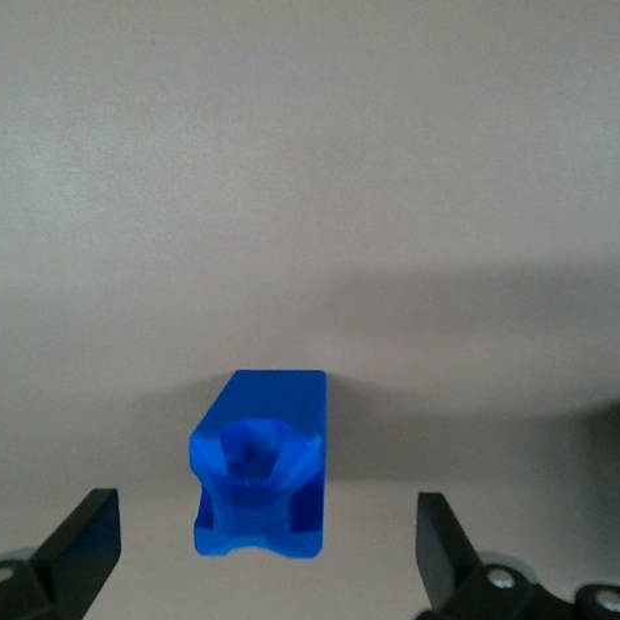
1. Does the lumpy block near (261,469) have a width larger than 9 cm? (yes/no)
no
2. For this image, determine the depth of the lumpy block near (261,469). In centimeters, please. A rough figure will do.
17 cm
